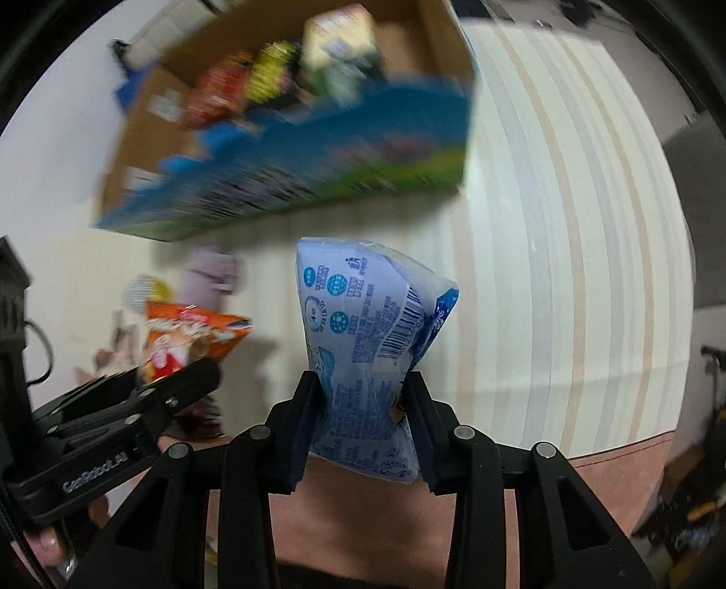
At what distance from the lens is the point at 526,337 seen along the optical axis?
0.170 meters

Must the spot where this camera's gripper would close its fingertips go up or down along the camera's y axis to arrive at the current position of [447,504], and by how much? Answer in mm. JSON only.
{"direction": "down", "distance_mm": 125}

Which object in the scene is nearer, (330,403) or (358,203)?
(330,403)

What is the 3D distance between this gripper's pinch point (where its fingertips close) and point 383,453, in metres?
0.037

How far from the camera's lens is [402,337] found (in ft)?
0.296

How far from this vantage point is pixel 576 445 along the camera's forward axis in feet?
0.503

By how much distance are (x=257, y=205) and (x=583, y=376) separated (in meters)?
0.282

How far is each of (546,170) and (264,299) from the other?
0.254m

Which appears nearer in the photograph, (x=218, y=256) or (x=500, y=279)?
(x=500, y=279)

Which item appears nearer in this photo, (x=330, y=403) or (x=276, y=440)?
(x=276, y=440)

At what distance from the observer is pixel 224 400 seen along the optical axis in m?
0.242

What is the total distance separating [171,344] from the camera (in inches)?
4.69

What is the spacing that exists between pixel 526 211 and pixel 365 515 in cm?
28.4

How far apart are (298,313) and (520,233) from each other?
178 millimetres

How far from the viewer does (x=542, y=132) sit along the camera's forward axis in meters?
0.158

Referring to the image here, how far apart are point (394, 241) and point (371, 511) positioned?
0.750 ft

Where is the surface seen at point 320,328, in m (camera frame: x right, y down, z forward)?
(-0.013, 0.006, 0.090)

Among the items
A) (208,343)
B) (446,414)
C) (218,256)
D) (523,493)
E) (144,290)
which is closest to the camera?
(523,493)

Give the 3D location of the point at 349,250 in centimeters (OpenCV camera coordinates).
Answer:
(-0.4, -1.8, 8.8)

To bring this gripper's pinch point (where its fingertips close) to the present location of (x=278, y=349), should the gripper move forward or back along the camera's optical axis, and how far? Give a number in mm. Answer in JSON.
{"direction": "forward", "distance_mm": 95}

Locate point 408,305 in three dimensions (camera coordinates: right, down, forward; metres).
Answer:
(0.015, -0.001, 0.088)

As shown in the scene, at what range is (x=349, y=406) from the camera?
0.096 metres

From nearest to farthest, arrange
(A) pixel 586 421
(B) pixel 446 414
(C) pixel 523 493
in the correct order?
(C) pixel 523 493
(B) pixel 446 414
(A) pixel 586 421

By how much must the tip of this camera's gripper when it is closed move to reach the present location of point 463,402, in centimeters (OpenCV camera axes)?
(7.2, 3.0, 5.3)

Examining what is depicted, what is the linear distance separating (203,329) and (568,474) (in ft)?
0.520

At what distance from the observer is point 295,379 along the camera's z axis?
220 mm

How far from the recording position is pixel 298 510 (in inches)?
8.75
